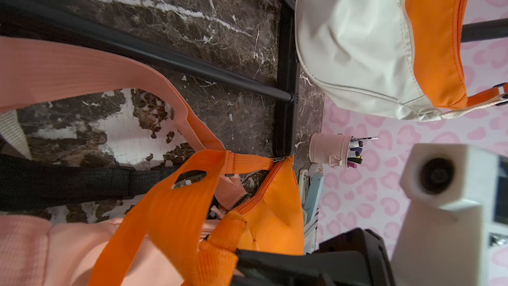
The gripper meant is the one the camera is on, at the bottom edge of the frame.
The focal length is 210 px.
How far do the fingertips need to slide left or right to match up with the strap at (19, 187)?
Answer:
Left: 0.17 metres
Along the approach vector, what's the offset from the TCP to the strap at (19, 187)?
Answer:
0.06 metres
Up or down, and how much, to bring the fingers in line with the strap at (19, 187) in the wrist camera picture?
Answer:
Up: 0.01 metres
